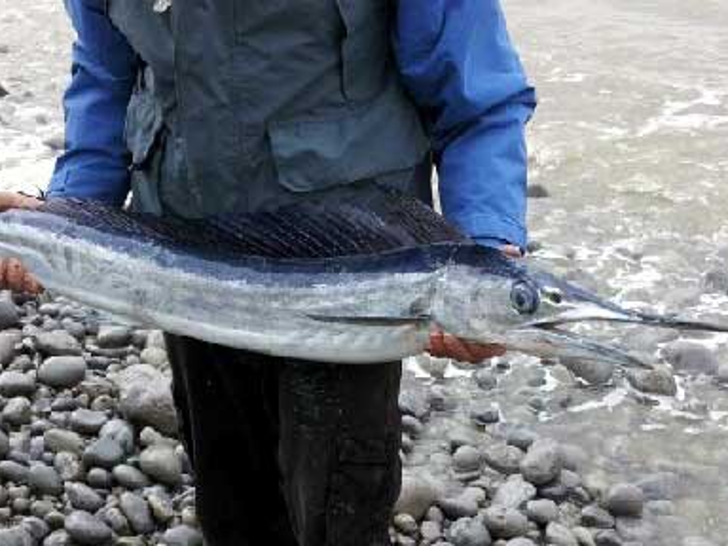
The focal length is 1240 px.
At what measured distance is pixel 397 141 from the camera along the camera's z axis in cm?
226

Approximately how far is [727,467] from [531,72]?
5.87 m

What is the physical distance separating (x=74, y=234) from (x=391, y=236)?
57 centimetres

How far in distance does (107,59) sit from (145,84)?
7.2 inches

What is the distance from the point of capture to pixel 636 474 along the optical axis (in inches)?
167

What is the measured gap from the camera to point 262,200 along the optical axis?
2.26 meters

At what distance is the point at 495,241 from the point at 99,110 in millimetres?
945

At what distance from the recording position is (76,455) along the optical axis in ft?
12.6

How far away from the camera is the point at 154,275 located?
2.12 m

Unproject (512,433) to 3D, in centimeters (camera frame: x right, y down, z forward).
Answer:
(52, 56, 436)

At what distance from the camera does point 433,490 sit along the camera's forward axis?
12.3ft

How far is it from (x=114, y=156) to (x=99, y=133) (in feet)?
0.19

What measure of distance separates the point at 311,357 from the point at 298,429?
364 millimetres

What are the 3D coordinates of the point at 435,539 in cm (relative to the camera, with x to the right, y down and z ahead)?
(21, 77, 361)

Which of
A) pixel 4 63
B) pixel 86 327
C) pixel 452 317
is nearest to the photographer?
pixel 452 317

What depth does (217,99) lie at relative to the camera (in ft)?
7.19

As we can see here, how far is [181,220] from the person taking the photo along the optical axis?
2.16 m

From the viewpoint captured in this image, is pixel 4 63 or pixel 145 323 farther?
pixel 4 63

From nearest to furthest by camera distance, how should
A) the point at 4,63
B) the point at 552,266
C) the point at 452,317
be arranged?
1. the point at 452,317
2. the point at 552,266
3. the point at 4,63

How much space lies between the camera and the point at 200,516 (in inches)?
114

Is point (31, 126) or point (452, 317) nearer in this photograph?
point (452, 317)

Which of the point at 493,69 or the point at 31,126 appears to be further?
the point at 31,126

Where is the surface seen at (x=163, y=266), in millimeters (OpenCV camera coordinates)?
(-339, -11, 2113)
